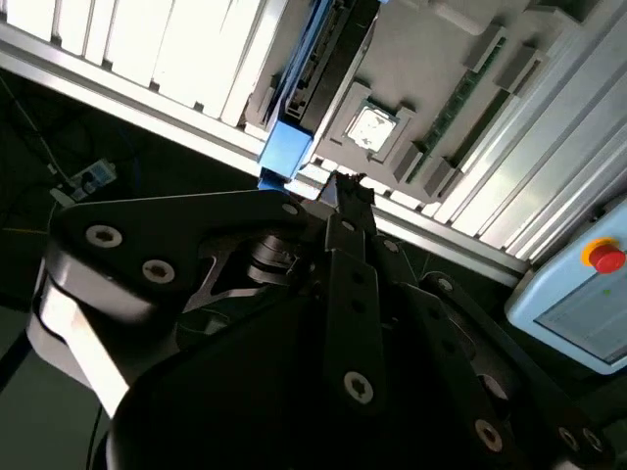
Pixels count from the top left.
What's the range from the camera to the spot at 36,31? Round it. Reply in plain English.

Looks like 0.30 m.

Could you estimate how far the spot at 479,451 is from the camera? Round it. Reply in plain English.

Roughly 0.06 m.

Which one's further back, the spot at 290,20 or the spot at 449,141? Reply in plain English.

I'd go with the spot at 449,141.

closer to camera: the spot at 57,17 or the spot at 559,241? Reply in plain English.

It looks like the spot at 57,17 is nearer.

